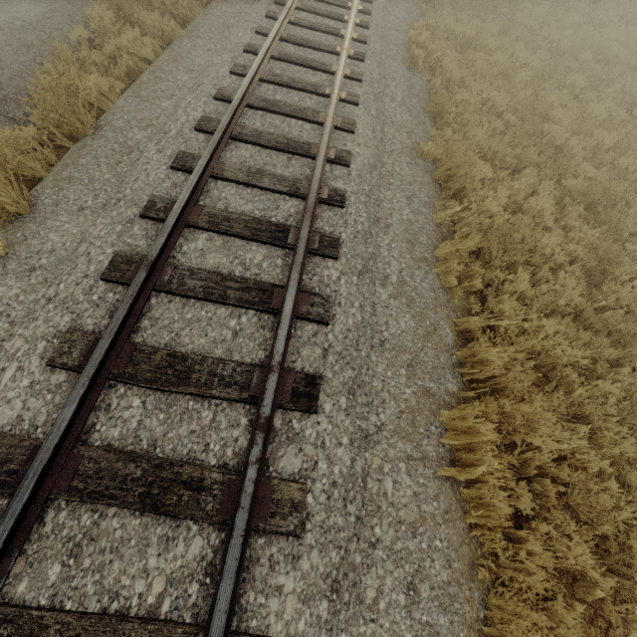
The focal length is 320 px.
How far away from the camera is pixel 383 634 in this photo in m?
2.47

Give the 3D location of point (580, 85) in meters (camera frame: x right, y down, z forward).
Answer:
(7.49, -6.66, 9.09)

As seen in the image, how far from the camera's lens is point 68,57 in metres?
5.87

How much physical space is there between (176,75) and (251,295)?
525 cm

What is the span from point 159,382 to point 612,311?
6.71m

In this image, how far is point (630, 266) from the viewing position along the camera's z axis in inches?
212

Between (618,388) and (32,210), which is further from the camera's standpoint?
(618,388)

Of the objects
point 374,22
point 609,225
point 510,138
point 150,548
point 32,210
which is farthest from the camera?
point 374,22

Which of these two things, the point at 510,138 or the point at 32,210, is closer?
the point at 32,210

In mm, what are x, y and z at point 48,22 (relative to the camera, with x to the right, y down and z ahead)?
(-6141, -6729, 7238)

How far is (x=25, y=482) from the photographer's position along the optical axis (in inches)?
89.5

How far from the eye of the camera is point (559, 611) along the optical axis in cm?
295

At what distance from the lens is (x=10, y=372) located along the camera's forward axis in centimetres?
285

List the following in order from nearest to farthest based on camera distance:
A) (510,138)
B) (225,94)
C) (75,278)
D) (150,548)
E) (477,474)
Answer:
(150,548)
(477,474)
(75,278)
(225,94)
(510,138)

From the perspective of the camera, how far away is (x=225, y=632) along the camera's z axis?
2.17 m

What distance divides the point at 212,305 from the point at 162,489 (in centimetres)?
178

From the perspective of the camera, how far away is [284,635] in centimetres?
227

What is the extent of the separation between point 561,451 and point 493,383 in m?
1.01

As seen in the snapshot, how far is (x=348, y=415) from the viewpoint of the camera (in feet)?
10.4

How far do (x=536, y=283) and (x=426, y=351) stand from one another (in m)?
2.86

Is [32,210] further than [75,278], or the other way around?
[32,210]

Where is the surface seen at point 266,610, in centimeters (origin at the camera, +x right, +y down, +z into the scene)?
(-38, 213, 232)

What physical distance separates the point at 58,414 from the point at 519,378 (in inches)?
185
